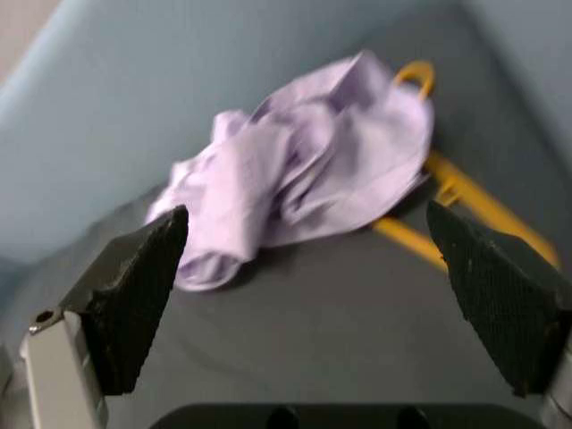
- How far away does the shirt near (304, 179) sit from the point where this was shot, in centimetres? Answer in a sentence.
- From where the picture was taken, the shirt near (304, 179) is about 38.8 cm away.
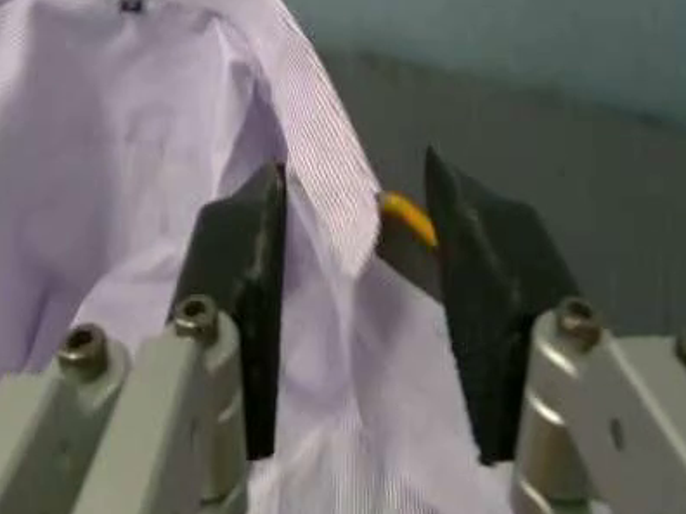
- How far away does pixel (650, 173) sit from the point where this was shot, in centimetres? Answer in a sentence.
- From where the picture was taken, pixel (650, 173) is about 47.8 cm away.
